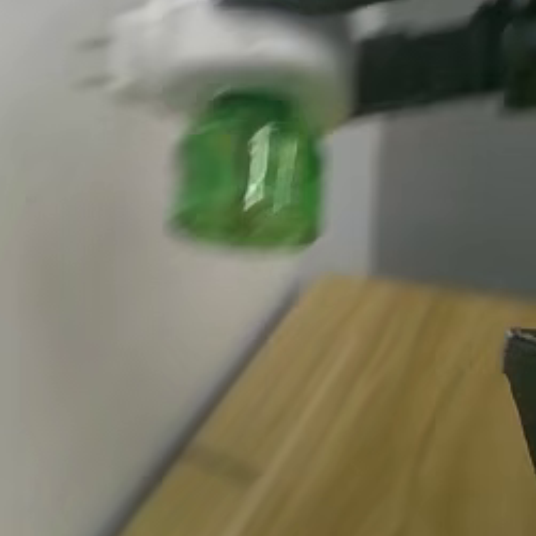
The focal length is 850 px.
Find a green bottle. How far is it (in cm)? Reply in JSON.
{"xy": [250, 188], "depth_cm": 21.8}
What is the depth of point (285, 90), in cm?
21.7
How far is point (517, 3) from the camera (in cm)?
20.0
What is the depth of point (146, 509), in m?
0.415
